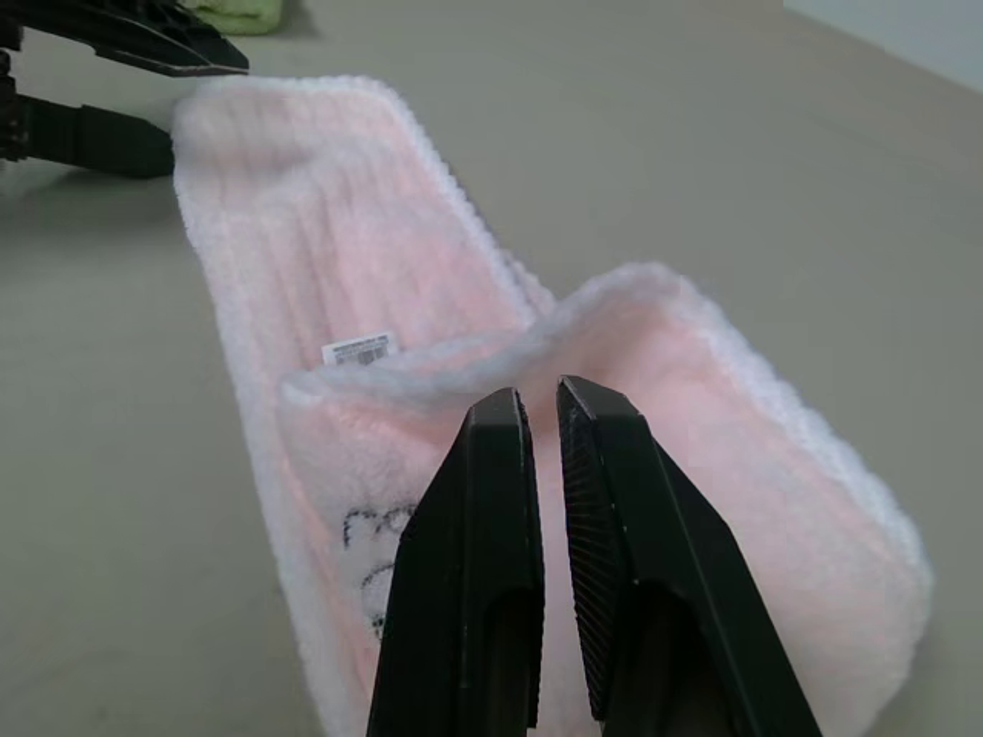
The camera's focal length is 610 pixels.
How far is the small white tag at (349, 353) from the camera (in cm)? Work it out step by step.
True span ≈ 2.3 cm
Endpoints: (323, 358), (394, 345)
Apparent span = √((394 − 323)² + (358 − 345)²) = 72 px
Distance from the camera = focal length × true span / apparent span = 610 × 2.3 / 72 = 19.5 cm
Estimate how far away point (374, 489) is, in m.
0.14
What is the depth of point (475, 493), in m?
0.07
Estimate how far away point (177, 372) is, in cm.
19.5
